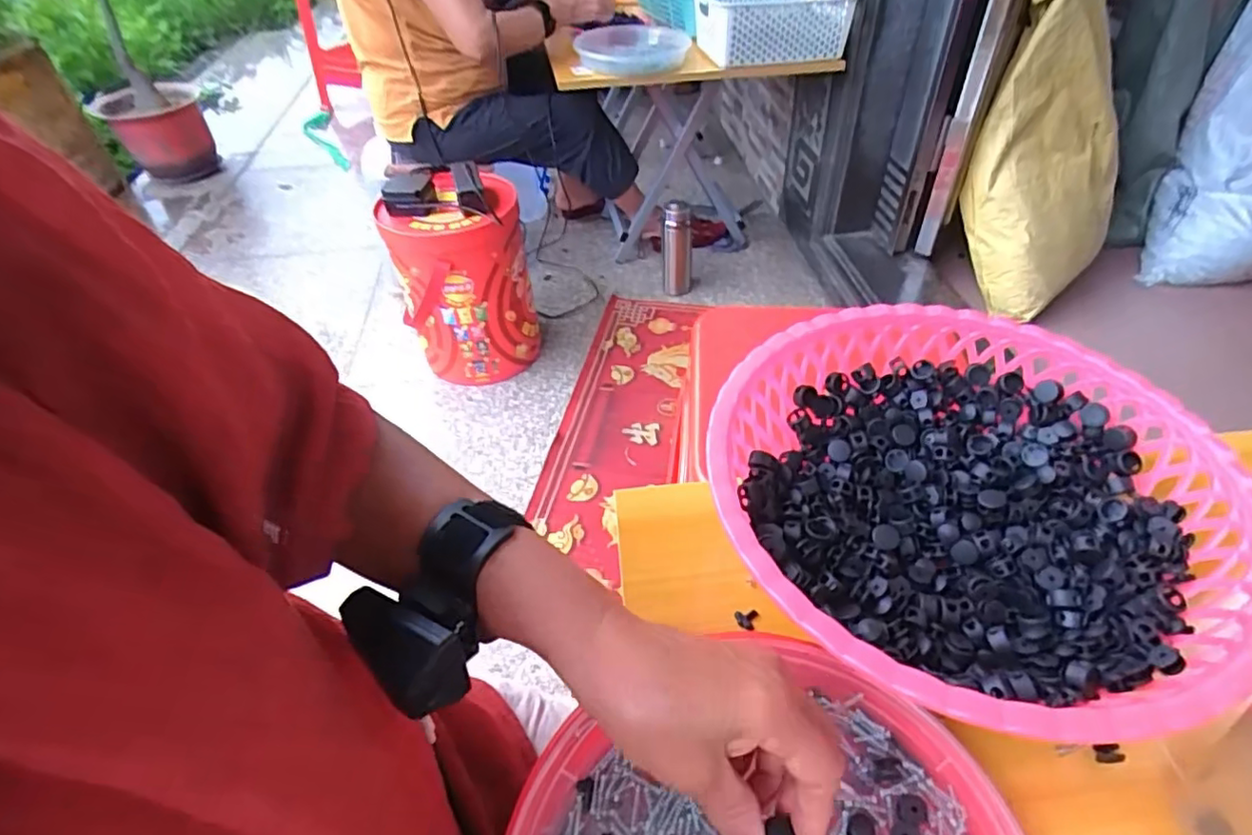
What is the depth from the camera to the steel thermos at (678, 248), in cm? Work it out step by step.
Edge pixels: (676, 201), (676, 296)
True size across the line of sight: about 23.3 cm
Apparent size = 296 - 201 = 95 px
Focal length: about 630 px
Distance from the camera = focal length * true size / apparent size = 630 * 23.3 / 95 = 154.5 cm
